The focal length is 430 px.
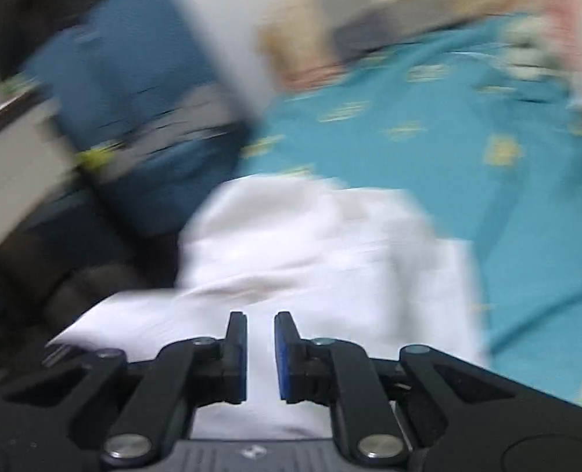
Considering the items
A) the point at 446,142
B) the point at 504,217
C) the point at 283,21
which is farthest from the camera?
the point at 283,21

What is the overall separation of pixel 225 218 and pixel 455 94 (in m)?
0.442

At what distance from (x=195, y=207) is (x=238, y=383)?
1190mm

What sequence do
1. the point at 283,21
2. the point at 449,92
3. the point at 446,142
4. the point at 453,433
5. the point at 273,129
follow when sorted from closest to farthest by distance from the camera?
the point at 453,433, the point at 446,142, the point at 449,92, the point at 273,129, the point at 283,21

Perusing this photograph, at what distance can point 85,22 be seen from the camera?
1.309 m

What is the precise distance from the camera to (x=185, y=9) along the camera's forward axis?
129.1cm

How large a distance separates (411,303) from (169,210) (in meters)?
1.032

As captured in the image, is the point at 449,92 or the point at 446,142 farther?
the point at 449,92

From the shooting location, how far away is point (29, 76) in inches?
55.45

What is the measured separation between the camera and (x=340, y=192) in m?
0.506

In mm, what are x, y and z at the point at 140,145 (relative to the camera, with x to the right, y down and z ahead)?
(-461, -278, 1256)

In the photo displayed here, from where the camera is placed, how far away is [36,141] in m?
0.776

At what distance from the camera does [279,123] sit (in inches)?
36.93

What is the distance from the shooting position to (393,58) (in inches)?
34.83

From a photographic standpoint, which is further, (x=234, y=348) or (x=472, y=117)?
(x=472, y=117)

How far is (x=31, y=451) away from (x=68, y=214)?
1.368 m

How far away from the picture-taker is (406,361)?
0.294 ft

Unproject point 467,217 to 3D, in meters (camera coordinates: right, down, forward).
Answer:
(0.191, -0.018, 0.440)

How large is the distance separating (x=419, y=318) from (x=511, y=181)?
0.227 m

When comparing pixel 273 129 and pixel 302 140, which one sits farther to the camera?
pixel 273 129

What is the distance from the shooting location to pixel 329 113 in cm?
84.2

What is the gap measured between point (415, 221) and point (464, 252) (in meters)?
0.064

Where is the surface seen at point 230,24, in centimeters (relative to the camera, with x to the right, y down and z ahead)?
(-19.2, -70.0, 130.0)
